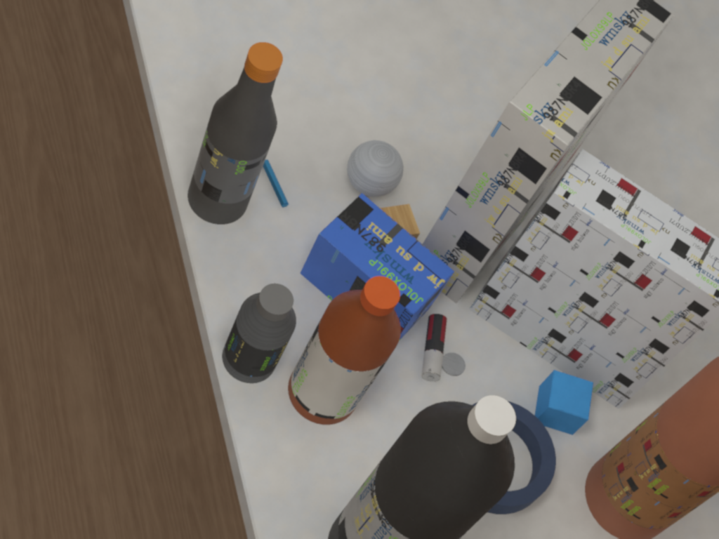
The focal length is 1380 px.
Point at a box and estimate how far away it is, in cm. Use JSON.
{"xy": [375, 253], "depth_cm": 127.9}
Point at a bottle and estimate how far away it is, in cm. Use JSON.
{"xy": [346, 352], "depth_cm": 114.9}
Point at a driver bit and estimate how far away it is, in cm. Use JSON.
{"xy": [275, 184], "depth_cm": 137.3}
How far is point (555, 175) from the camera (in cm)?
135.6
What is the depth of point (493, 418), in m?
0.962
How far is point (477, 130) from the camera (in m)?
1.482
